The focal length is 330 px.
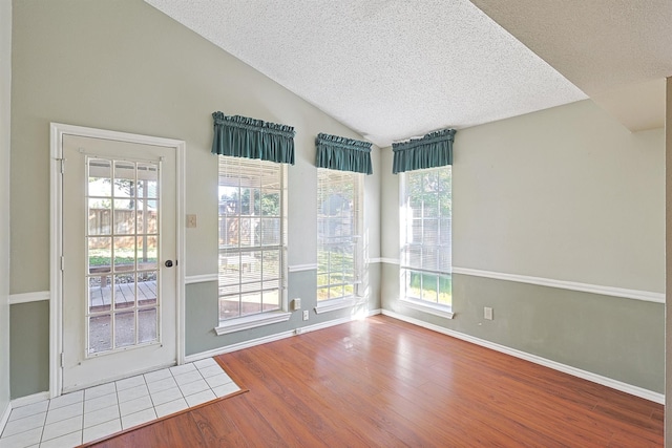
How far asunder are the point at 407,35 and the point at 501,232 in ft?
6.93

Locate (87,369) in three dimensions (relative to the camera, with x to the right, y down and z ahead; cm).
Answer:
(-199, 117, 265)

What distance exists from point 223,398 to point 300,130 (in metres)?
2.81

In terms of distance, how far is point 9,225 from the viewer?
93.6 inches

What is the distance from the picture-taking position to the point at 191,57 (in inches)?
123

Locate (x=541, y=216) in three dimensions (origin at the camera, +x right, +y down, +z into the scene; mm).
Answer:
(1939, -69, 3121)

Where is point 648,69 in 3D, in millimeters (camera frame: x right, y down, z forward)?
(1449, -716, 1532)

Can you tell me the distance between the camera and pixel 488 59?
8.62ft

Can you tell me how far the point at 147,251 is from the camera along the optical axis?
2.91 m

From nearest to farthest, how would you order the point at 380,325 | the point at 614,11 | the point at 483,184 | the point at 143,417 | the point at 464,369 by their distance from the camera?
1. the point at 614,11
2. the point at 143,417
3. the point at 464,369
4. the point at 483,184
5. the point at 380,325

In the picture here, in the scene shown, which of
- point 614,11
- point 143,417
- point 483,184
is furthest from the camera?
point 483,184

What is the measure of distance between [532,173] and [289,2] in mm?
2641

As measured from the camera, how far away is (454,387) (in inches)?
106

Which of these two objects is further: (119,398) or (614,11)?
(119,398)

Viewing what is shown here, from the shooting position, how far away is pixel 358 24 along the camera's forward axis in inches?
103

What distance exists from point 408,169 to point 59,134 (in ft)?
11.5

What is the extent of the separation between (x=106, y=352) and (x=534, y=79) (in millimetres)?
4201

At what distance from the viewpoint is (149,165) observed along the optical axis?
9.59 feet

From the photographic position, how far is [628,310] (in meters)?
2.64

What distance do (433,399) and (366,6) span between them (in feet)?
9.75

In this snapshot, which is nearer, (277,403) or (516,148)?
(277,403)

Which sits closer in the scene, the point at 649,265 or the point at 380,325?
the point at 649,265

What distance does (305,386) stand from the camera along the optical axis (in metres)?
2.71
